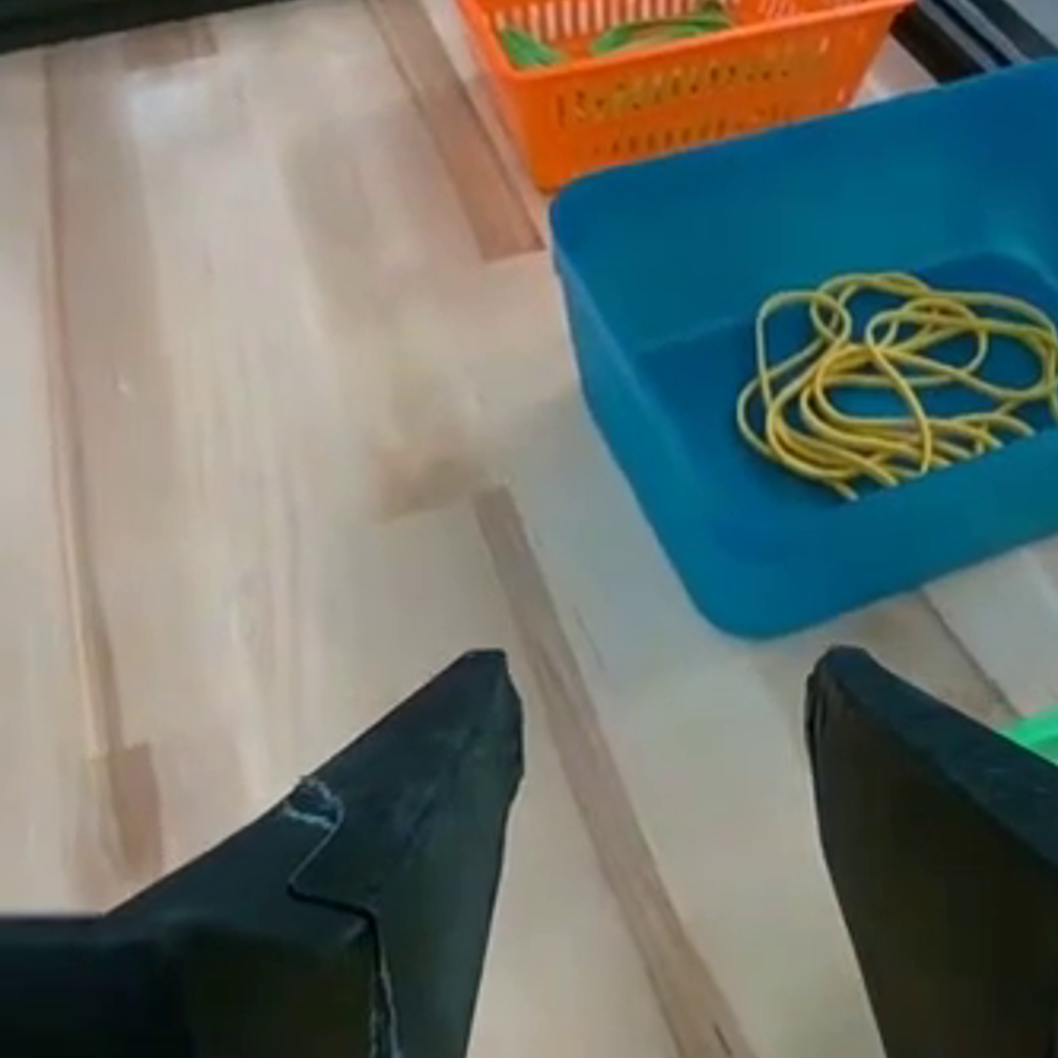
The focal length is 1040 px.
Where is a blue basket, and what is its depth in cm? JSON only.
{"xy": [967, 312], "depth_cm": 33.2}
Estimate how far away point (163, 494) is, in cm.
30.4
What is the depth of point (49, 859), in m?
0.242
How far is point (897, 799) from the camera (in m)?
0.083
